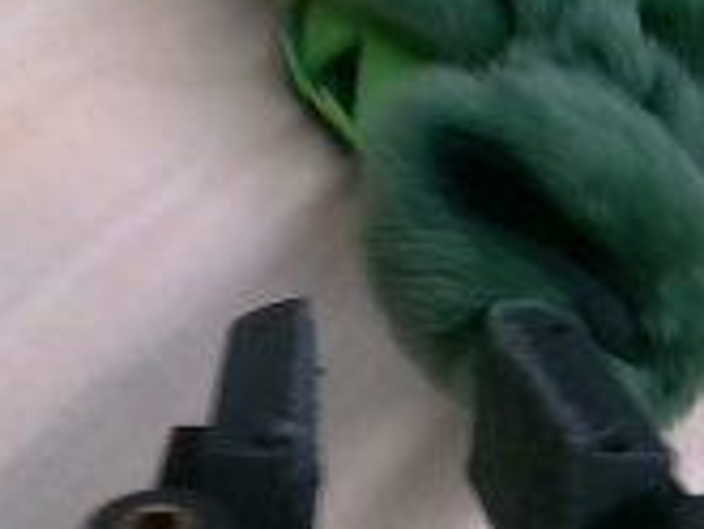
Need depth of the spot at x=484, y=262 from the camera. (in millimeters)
119
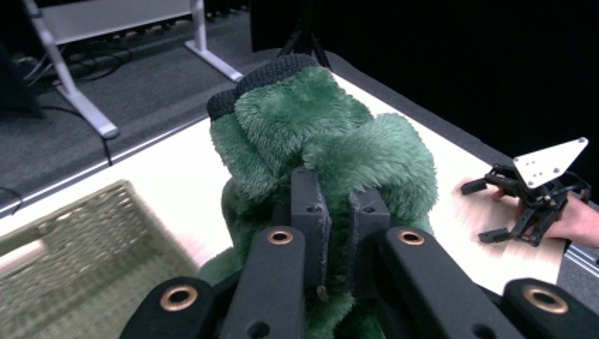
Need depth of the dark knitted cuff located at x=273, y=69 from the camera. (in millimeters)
137
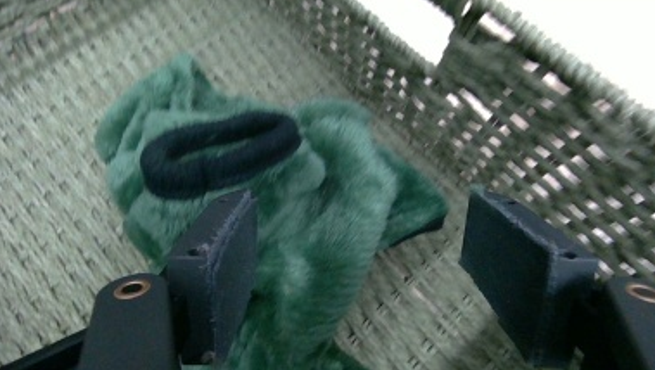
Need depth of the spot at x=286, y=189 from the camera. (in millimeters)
150
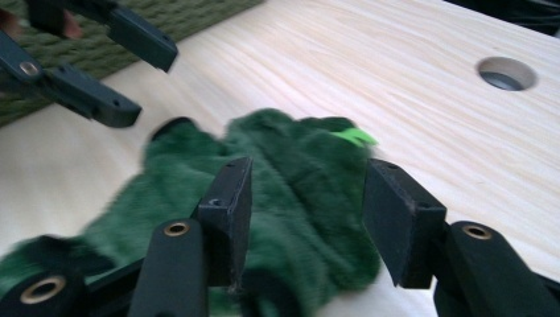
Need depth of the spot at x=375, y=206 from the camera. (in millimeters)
92
